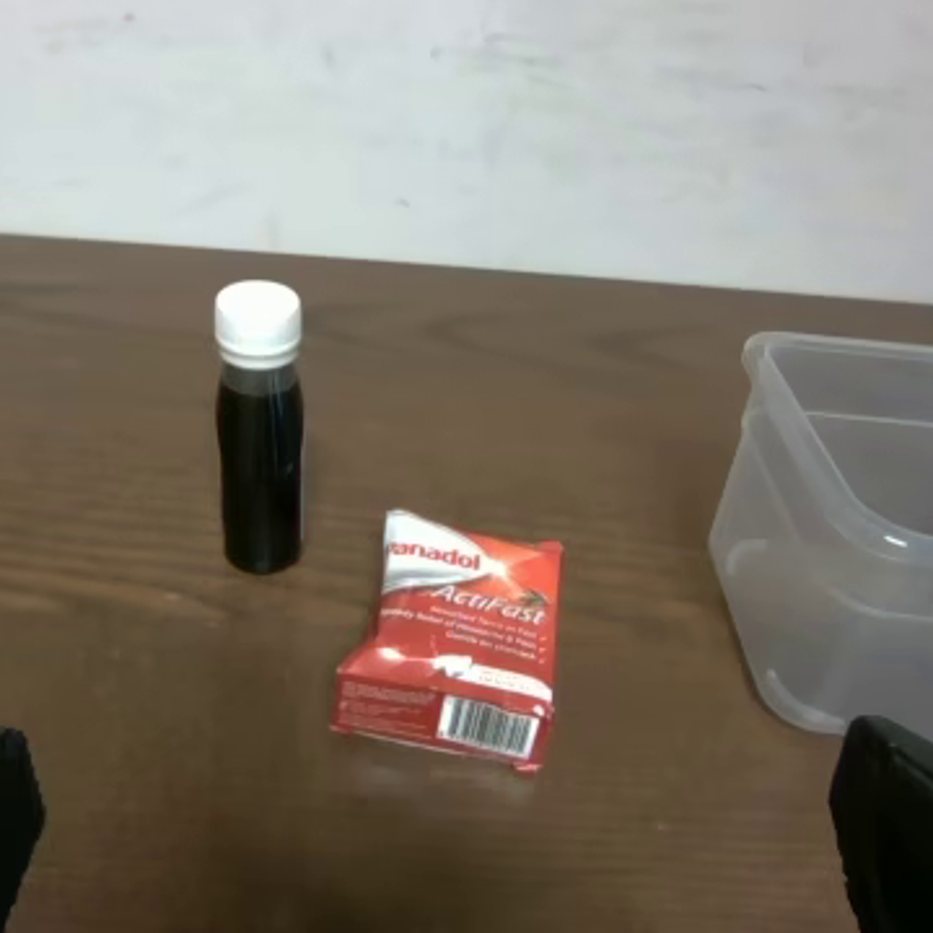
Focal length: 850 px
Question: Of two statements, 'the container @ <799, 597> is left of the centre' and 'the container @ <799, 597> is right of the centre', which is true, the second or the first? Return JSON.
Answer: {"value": "the second"}

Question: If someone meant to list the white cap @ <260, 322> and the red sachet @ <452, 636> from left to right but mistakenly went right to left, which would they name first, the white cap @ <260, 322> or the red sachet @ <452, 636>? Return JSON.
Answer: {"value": "the red sachet"}

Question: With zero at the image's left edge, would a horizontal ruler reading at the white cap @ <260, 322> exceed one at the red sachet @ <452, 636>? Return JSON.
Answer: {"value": "no"}

